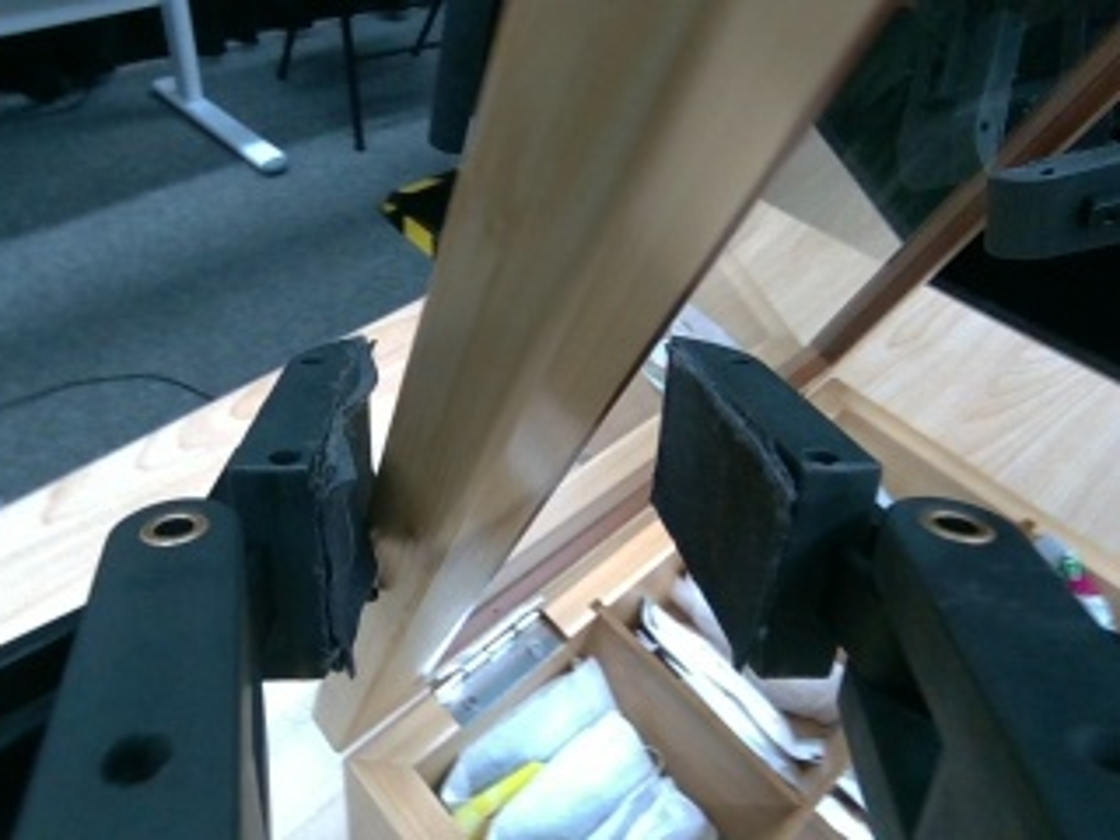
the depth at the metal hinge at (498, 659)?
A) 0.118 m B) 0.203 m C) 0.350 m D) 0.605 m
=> B) 0.203 m
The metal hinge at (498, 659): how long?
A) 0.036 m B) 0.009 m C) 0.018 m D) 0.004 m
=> A) 0.036 m
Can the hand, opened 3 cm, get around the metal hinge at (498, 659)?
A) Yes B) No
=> A) Yes
